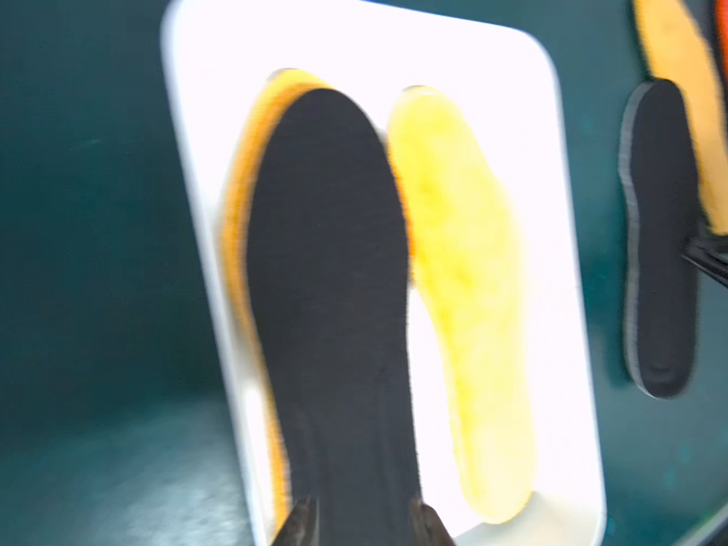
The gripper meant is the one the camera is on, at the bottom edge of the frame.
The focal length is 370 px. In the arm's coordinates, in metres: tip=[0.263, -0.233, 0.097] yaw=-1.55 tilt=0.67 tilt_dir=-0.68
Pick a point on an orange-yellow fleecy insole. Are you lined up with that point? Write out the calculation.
Orange-yellow fleecy insole: at (238, 228)
Spot straight below the gripper: (294, 450)
Offset right in the picture ≈ -0.022 m
Offset up in the picture ≈ 0.086 m
Picture right, in the arm's axes = (cos(yaw), sin(yaw)) = (cos(-1.55), sin(-1.55)) = (0.021, -1.000)
Picture up, in the arm's axes = (-sin(yaw), cos(yaw)) = (1.000, 0.021)
Move = offset right × picture right + offset up × picture up = -0.022 × (0.021, -1.000) + 0.086 × (1.000, 0.021) = (0.086, 0.024) m
Target = tip + move = (0.263, -0.233) + (0.086, 0.024) = (0.349, -0.209) m
Length of the move = √(0.086² + 0.024²) = 0.089 m
Lined up (within 0.02 m)? 0.089 ≥ 0.02, so no
